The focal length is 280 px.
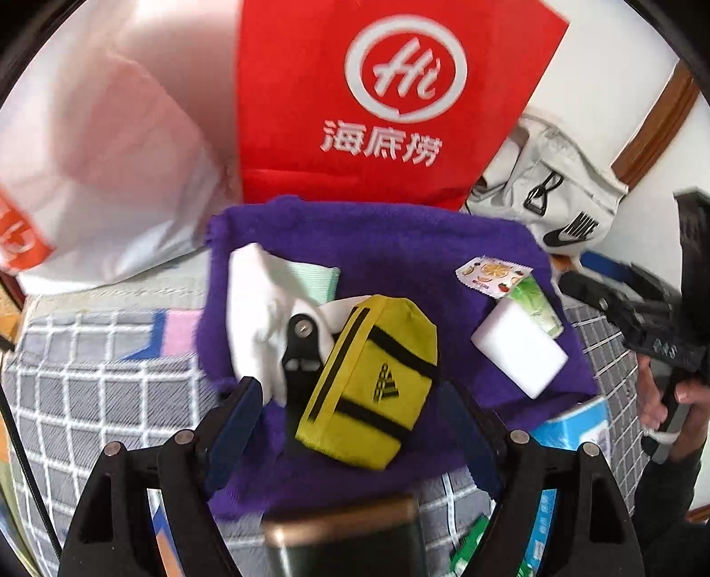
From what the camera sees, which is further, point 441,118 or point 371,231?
point 371,231

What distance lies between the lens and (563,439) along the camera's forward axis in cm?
14.3

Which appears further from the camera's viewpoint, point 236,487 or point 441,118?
point 441,118

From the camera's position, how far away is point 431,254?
26.3 cm

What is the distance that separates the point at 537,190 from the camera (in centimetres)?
25.9

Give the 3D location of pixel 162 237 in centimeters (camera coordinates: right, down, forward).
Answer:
(-14.0, -4.0, 16.4)

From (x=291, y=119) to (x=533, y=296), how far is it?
0.891ft

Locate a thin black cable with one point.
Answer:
(24,463)

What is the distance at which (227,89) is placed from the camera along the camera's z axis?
15.1 centimetres

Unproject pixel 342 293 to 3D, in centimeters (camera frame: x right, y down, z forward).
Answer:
(-1.0, 0.4, 21.5)

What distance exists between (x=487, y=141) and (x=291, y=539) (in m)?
0.30

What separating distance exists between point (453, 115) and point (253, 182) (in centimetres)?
17.2

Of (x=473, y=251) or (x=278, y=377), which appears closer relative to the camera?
(x=278, y=377)

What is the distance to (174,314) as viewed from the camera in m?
0.18

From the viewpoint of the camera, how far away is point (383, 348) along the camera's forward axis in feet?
0.55

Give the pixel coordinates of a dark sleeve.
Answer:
(660, 498)

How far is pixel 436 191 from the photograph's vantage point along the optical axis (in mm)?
247

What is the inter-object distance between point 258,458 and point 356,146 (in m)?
0.22

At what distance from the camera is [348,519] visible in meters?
0.09
